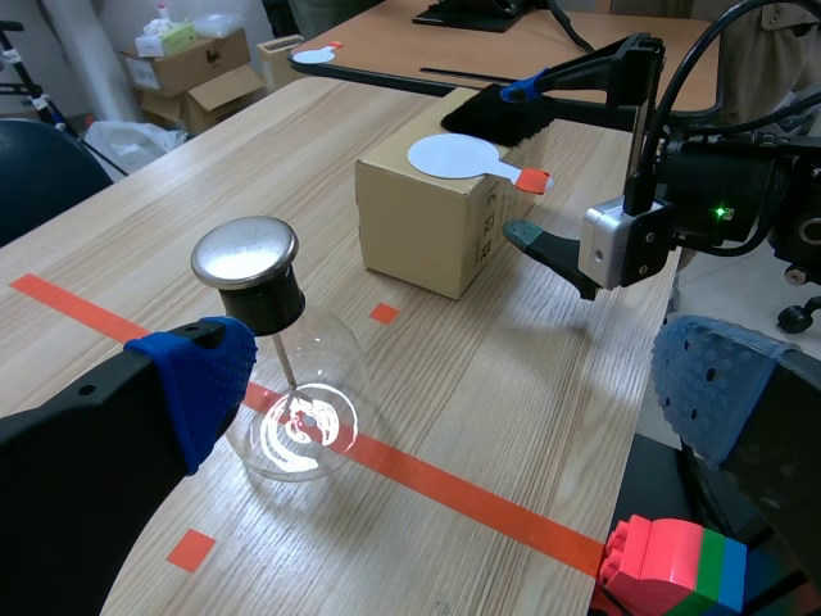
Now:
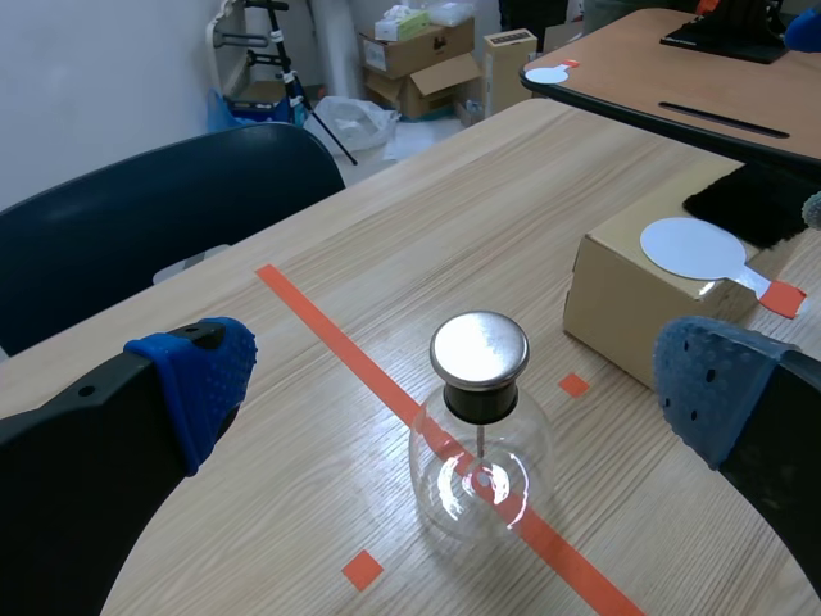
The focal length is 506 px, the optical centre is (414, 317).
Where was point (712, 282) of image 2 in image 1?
[475, 179]
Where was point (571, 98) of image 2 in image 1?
[339, 73]
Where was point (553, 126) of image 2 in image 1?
[327, 99]
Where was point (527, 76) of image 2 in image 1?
[296, 59]
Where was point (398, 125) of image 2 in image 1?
[187, 145]
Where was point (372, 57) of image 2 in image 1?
[141, 76]
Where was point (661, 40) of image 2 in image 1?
[413, 20]
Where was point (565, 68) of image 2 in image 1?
[330, 49]
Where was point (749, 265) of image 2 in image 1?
[503, 160]
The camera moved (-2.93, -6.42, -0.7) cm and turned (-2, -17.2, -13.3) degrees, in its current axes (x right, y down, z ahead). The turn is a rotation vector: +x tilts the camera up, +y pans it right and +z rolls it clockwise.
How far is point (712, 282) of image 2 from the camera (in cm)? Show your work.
Same point in image 1: (475, 179)
Lens distortion: small
Without the rotation = (475, 179) rotated by (2, 17.2, 13.3) degrees = (677, 184)
Parallax in y = 184 − 282 = -98 px
Pixels from centre = 184 − 317 = -133 px
Depth = (focal length × move down − pixels from centre × move ahead) / parallax = (506 × (-6.42) − (-133) × (-0.7)) / (-98) = (-3248.52 − 93.1) / (-98) = -3341.62 / (-98) = 34.1 cm
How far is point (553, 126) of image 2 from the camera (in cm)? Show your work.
Same point in image 1: (327, 99)
Lens distortion: small
Without the rotation = (327, 99) rotated by (2, 17.2, 13.3) degrees = (535, 79)
Parallax in y = 79 − 126 = -47 px
Pixels from centre = 79 − 317 = -238 px
Depth = (focal length × move down − pixels from centre × move ahead) / parallax = (506 × (-6.42) − (-238) × (-0.7)) / (-47) = (-3248.52 − 166.6) / (-47) = -3415.12 / (-47) = 72.7 cm
